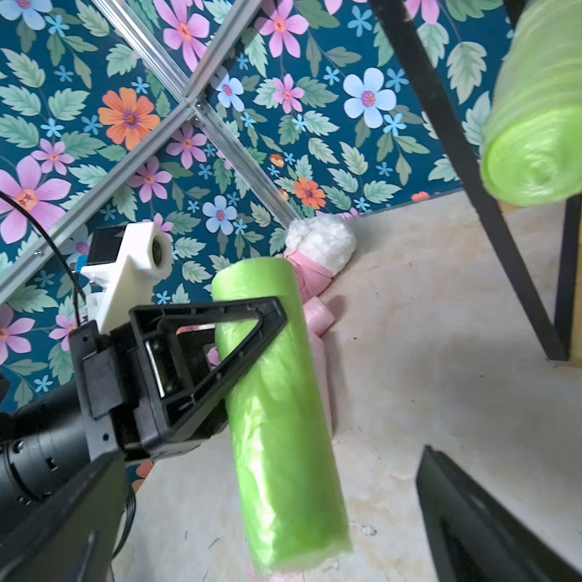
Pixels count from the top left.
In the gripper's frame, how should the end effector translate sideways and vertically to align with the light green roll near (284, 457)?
0.3 in to the right / 1.5 in down
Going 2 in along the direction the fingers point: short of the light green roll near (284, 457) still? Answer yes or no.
no
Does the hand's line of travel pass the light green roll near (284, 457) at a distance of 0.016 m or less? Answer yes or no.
no
